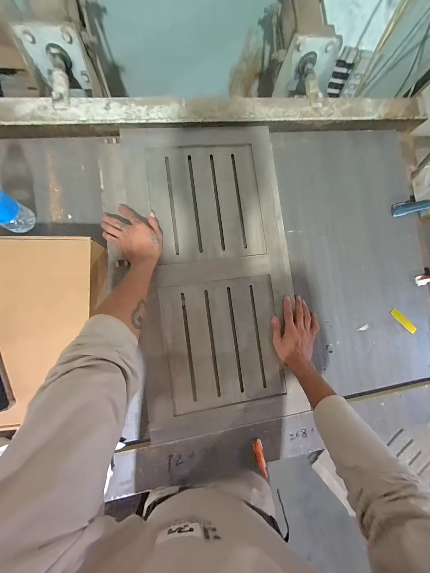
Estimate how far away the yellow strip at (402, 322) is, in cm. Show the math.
Edges: (391, 309), (415, 332)
Physical span ~ 9.4 cm
Span in the image = sqrt((415 - 391)**2 + (332 - 309)**2) = 33 px
Focal length ~ 200 px
Depth = focal length * physical span / span in the image = 200 * 9.4 / 33 = 57.0 cm
